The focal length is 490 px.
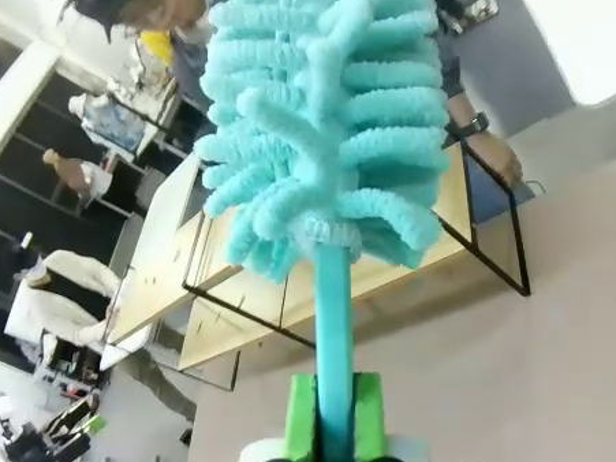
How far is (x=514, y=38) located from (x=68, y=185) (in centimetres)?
573.9

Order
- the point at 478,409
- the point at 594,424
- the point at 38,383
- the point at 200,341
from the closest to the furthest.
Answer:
the point at 594,424 → the point at 478,409 → the point at 200,341 → the point at 38,383

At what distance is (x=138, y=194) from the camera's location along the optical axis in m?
6.826

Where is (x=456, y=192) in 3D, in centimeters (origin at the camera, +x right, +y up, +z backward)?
(20.9, 5.7, -67.2)

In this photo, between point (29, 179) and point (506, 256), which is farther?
point (29, 179)

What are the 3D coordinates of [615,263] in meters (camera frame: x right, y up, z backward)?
(0.424, -0.037, -0.588)

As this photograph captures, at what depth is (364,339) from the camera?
0.920m

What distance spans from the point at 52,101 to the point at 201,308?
232.11 inches

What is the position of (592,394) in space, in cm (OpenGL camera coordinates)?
(36.4, -20.4, -53.2)

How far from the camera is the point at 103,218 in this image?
6560 millimetres

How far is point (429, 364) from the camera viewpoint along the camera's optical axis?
77.0cm

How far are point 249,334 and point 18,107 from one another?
6.080 m

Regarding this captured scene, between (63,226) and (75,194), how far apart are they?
46.3 centimetres

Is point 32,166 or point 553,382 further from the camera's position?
point 32,166

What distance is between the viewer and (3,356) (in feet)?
18.150

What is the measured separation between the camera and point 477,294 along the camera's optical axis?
0.759 metres

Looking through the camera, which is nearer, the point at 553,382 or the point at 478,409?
the point at 553,382

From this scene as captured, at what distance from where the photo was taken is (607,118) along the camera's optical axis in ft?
5.293

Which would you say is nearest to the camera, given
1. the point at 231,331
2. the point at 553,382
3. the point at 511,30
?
the point at 553,382

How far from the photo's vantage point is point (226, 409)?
46.71 inches

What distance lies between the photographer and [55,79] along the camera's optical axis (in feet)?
18.945

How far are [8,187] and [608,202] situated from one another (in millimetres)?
6833

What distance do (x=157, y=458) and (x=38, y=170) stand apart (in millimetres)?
4582
